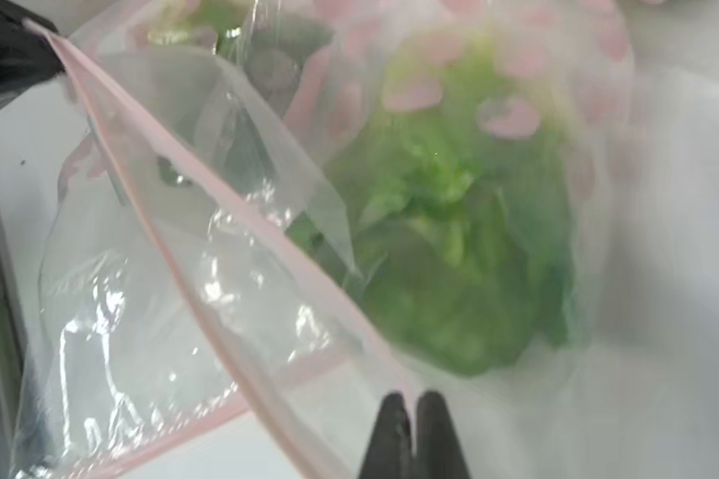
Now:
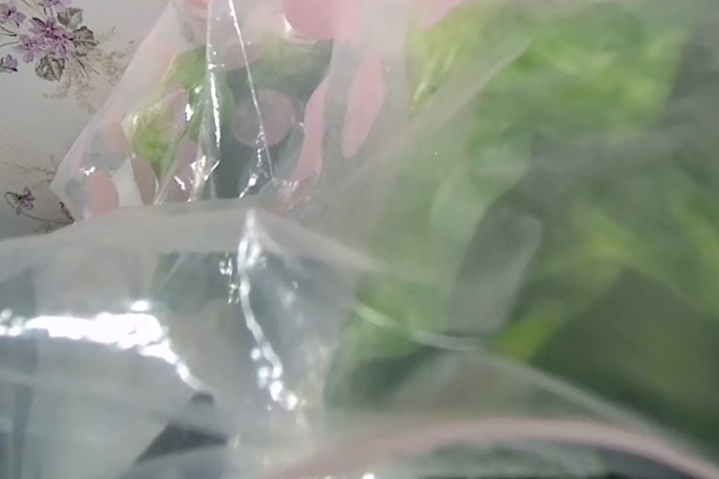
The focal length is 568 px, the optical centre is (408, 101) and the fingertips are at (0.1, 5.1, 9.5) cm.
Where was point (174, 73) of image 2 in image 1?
[200, 12]
